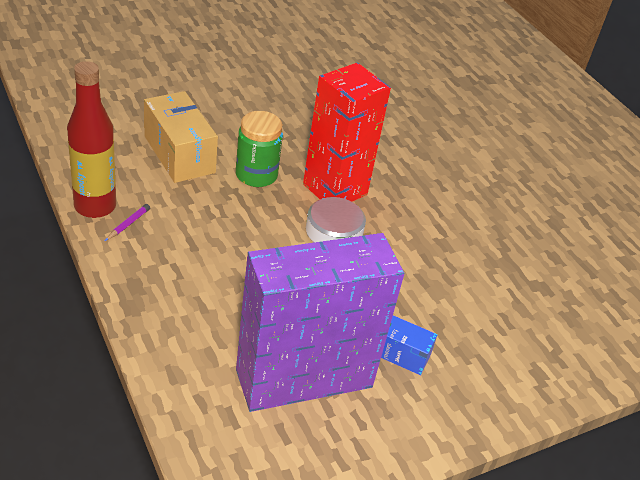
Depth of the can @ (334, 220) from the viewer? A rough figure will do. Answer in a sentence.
In camera coordinates, the can @ (334, 220) has a depth of 1.3 m.
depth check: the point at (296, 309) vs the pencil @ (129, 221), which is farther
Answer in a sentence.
Between the point at (296, 309) and the pencil @ (129, 221), the one lying at greater depth is the pencil @ (129, 221).
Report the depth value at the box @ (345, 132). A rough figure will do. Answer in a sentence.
Judging by eye, the box @ (345, 132) is 1.2 m from the camera.
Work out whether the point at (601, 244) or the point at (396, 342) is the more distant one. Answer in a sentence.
Of the point at (601, 244) and the point at (396, 342), the one farther from the camera is the point at (601, 244).
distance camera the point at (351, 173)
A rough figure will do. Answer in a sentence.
The camera sees the point at (351, 173) at a depth of 1.3 m.
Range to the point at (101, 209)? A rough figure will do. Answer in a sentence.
The camera sees the point at (101, 209) at a depth of 1.2 m.
